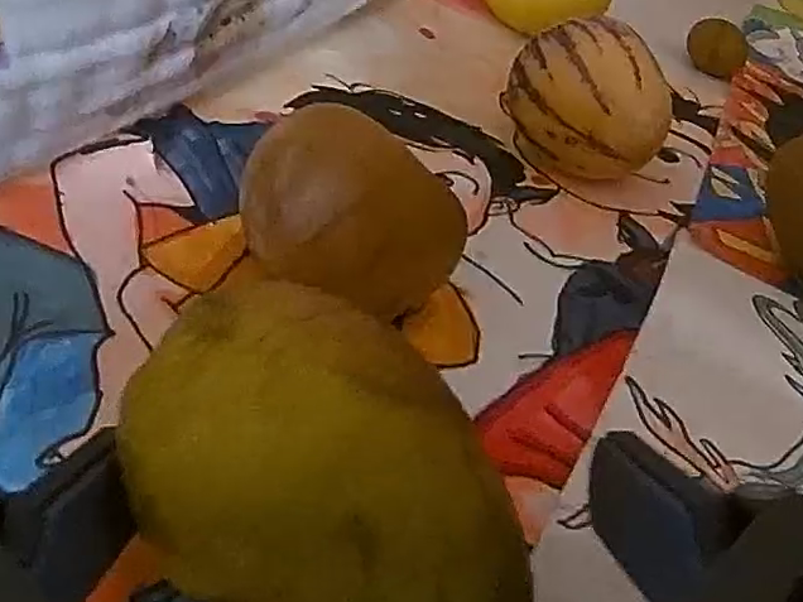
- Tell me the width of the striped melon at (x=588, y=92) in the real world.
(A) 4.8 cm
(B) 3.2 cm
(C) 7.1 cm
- (A) 4.8 cm
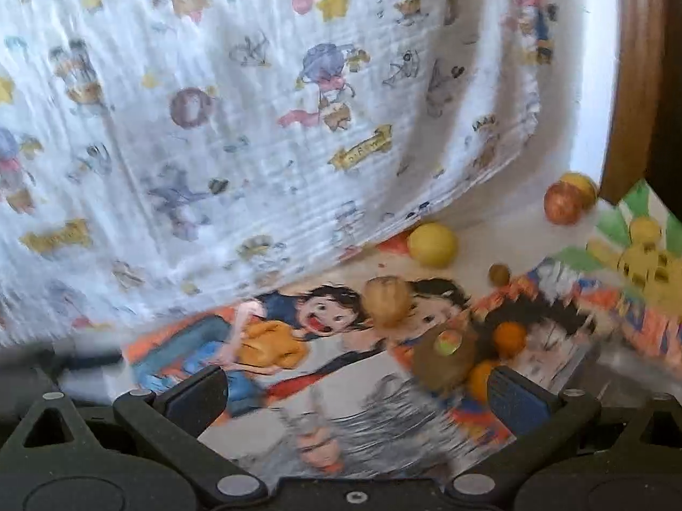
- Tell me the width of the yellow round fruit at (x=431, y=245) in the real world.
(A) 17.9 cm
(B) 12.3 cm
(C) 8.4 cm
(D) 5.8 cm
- (D) 5.8 cm
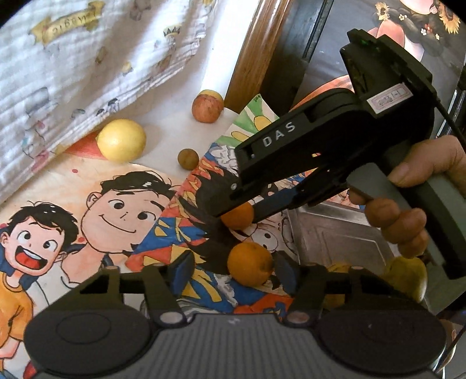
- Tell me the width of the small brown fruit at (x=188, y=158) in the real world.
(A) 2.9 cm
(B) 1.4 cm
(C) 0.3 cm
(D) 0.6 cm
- (A) 2.9 cm
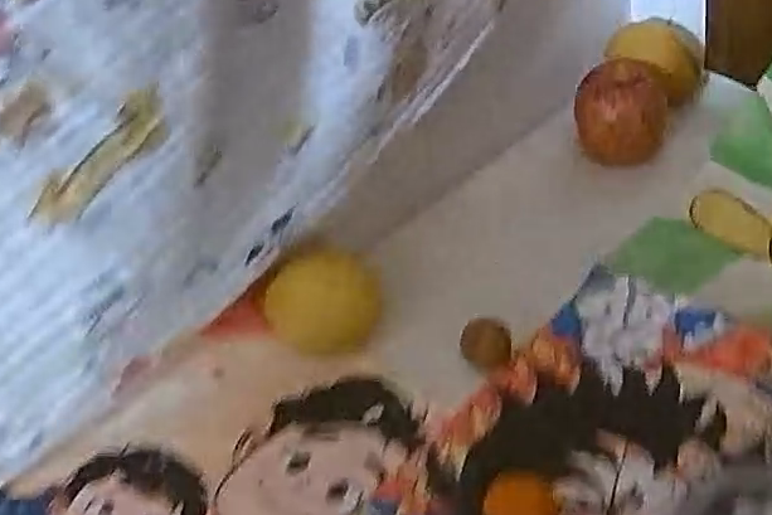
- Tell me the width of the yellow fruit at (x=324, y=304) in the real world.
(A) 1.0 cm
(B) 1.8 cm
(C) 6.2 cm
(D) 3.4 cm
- (C) 6.2 cm
